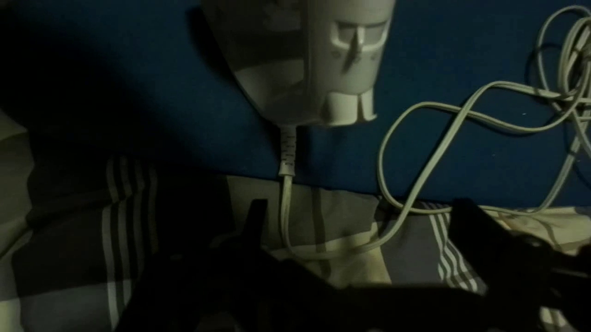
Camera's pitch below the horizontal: 75 degrees
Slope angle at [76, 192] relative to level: 12 degrees
